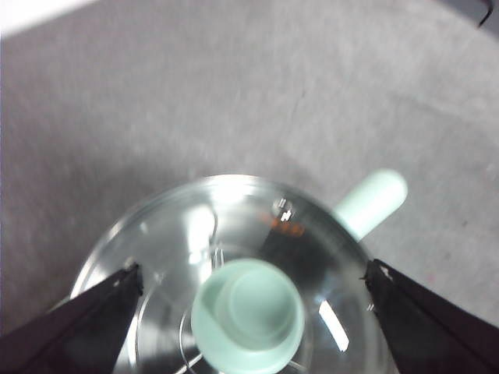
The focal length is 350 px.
Distance from the claw tips to the lid @ (215,221) is estimated at 3.6 inches.
